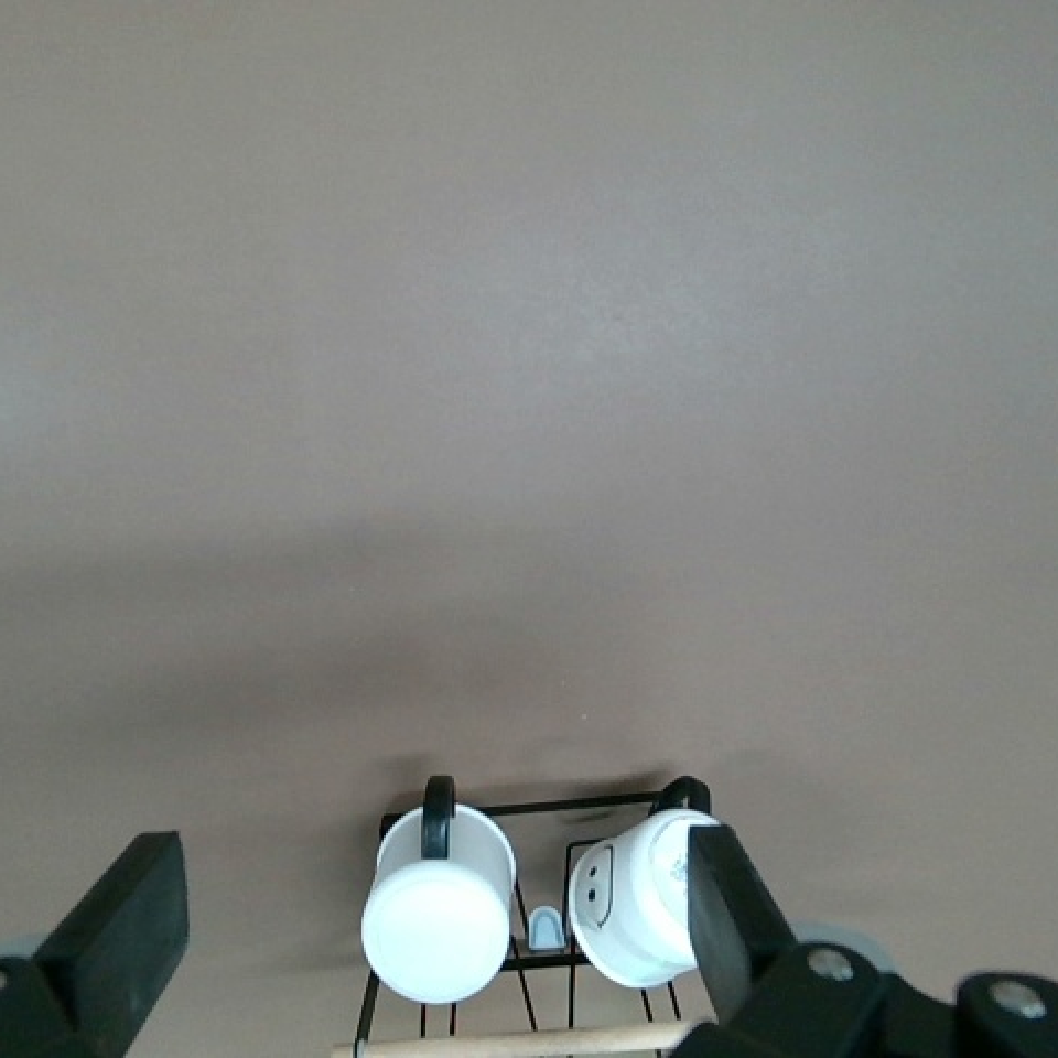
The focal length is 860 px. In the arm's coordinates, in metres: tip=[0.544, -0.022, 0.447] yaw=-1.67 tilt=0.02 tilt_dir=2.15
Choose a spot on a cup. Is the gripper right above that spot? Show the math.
Cup: pixel (441, 891)
Spot straight below the gripper: (484, 534)
Error right in the image: about -0.024 m
Error up in the image: about -0.190 m
Image right, in the arm's axes = (cos(yaw), sin(yaw)) = (cos(-1.67), sin(-1.67)) = (-0.099, -0.995)
Image up, in the arm's axes = (-sin(yaw), cos(yaw)) = (0.995, -0.099)
Move = error right * image right + error up * image up = -0.024 * (-0.099, -0.995) + (-0.190) * (0.995, -0.099) = (-0.187, 0.043) m
New position = tip + move = (0.544, -0.022) + (-0.187, 0.043) = (0.357, 0.021) m
Distance to move = sqrt((-0.187)^2 + 0.043^2) = 0.192 m
Lined up (within 0.02 m)? 0.192 >= 0.02, so no
